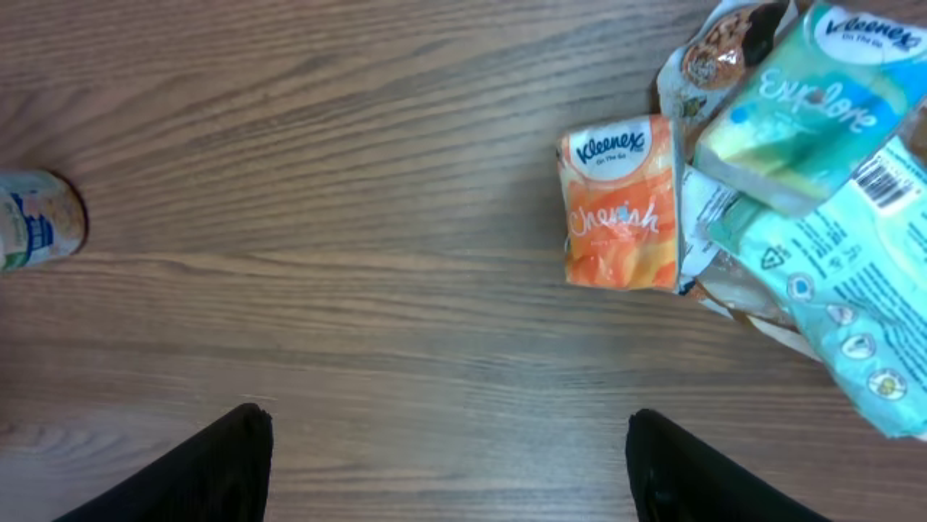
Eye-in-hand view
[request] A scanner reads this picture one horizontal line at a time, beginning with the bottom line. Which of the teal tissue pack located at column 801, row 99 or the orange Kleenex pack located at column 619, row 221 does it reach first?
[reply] the orange Kleenex pack
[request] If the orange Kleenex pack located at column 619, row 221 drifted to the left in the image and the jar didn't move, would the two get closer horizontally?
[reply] yes
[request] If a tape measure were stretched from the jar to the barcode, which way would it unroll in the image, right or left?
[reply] right
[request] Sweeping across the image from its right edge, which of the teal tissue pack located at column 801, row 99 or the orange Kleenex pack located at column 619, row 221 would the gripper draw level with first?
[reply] the teal tissue pack
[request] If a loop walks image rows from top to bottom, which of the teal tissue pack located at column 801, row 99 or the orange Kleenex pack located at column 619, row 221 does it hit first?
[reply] the teal tissue pack
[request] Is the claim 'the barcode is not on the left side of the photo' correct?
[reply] yes
